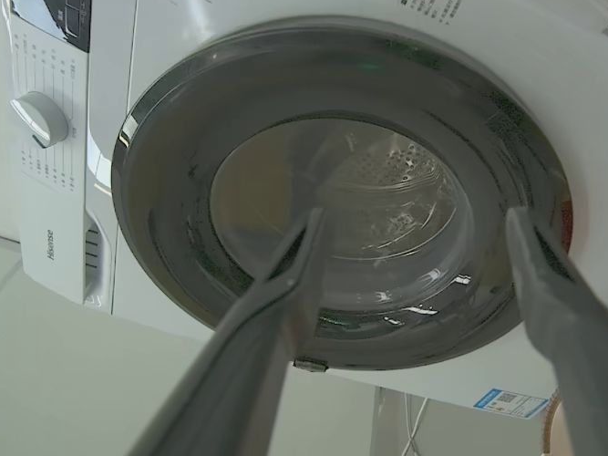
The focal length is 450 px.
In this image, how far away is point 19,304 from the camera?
57.79 inches

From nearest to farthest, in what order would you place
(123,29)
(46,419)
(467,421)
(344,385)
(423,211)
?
(123,29), (423,211), (467,421), (46,419), (344,385)

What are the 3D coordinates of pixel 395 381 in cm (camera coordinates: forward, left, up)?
(73.3, -14.5, -24.7)

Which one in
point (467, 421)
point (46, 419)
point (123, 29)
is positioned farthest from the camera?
point (46, 419)

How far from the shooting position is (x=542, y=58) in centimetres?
35.7

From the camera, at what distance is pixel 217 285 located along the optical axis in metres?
0.614

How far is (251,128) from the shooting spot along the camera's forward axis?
449mm

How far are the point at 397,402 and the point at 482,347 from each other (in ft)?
3.254

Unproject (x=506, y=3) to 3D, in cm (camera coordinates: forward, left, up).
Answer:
(33.5, -16.3, 18.6)

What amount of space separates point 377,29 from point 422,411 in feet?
4.077

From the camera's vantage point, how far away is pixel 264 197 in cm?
56.3

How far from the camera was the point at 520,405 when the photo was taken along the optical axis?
735mm

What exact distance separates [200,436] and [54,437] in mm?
1355

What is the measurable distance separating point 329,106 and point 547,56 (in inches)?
7.90

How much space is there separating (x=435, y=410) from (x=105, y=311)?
91.3 centimetres

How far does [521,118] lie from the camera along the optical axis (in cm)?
35.3

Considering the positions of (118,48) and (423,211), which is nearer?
(118,48)

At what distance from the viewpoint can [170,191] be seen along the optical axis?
1.678 ft

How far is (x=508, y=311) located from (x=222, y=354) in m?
0.527

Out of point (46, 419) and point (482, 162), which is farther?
point (46, 419)

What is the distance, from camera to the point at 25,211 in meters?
0.639

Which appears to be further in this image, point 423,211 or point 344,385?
point 344,385

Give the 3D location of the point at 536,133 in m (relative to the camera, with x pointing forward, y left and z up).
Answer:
(0.361, -0.201, 0.083)
